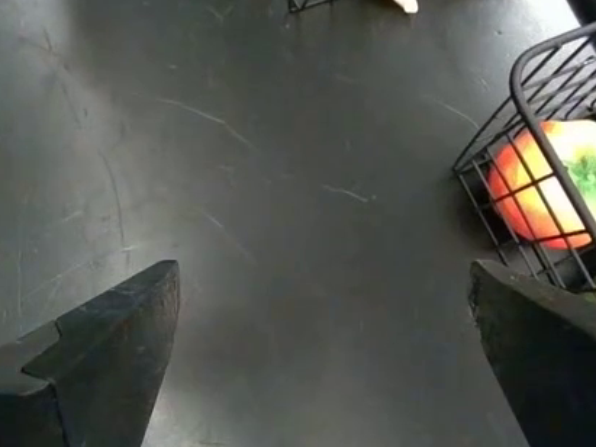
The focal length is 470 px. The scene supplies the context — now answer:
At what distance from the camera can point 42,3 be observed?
31.6 centimetres

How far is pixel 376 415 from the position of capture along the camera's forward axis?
0.293 m

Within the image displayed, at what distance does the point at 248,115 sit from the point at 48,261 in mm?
156

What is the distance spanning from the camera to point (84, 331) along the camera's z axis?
72mm

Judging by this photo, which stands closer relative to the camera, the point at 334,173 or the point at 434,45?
the point at 334,173

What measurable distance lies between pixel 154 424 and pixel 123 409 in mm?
218

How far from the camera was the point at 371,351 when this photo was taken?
0.988 feet

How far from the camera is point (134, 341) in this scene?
0.082 meters

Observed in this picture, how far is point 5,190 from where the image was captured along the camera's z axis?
28.7 centimetres

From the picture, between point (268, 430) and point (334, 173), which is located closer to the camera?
point (268, 430)

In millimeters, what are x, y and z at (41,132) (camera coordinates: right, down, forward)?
(-165, -58, 298)

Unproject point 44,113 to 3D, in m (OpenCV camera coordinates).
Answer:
(-0.165, -0.071, 0.301)

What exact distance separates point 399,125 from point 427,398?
0.183m

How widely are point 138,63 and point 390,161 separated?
18.6 cm

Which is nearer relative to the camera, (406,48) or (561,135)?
(561,135)

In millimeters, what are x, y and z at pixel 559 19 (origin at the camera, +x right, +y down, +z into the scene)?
(211, -165, 378)

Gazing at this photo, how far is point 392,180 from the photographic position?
0.327 meters

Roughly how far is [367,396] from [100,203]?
0.204 m

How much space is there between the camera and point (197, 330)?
28.8cm

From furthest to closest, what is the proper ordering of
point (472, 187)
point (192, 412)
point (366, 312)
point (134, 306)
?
point (472, 187) → point (366, 312) → point (192, 412) → point (134, 306)

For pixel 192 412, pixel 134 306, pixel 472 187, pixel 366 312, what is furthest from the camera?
pixel 472 187

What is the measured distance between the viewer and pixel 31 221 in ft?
0.939

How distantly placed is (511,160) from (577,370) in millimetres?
240
